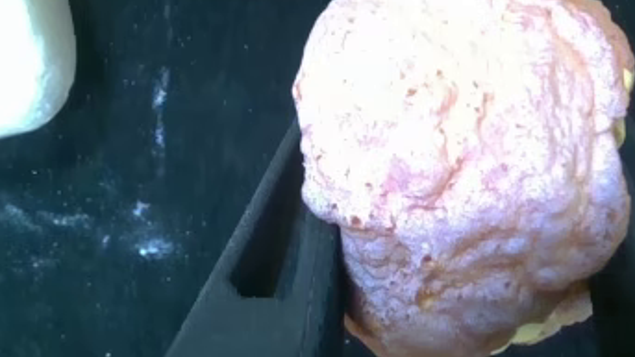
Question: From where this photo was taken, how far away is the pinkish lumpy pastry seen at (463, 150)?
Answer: 8.8 cm.

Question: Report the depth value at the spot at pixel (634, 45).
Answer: 12.0 cm.

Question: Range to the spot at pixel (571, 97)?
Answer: 9.1 cm.

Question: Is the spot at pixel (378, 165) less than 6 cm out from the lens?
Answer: No.

